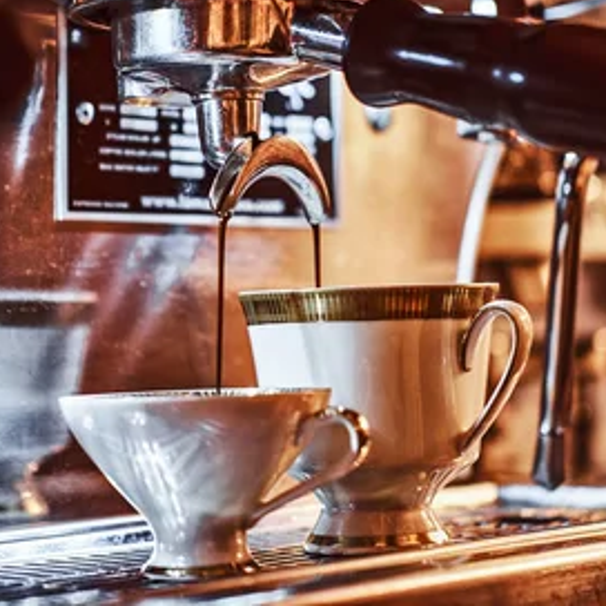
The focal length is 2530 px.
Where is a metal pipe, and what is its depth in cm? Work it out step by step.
Position in the image: (560, 321)
Endpoints: (546, 486), (573, 157)
Span in pixels = √((573 - 546)² + (486 - 157)²) = 330 px
True span ≈ 11.2 cm
Distance = focal length · true span / span in pixels = 2530 · 11.2 / 330 = 85.9 cm
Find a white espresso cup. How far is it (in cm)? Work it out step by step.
Position in the image: (210, 464)
Endpoints: (99, 468), (366, 453)
Span in pixels = √((366 - 99)² + (468 - 453)²) = 267 px
True span ≈ 7.1 cm
Distance = focal length · true span / span in pixels = 2530 · 7.1 / 267 = 67.3 cm
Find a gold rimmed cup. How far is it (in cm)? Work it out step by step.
Position in the image: (393, 391)
Endpoints: (384, 286), (402, 549)
Span in pixels = √((402 - 384)² + (549 - 286)²) = 264 px
True span ≈ 7.6 cm
Distance = focal length · true span / span in pixels = 2530 · 7.6 / 264 = 72.8 cm
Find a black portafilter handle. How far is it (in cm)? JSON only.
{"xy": [580, 92], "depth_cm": 63.6}
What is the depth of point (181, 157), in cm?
84.5
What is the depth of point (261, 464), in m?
0.668
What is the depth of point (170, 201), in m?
0.842
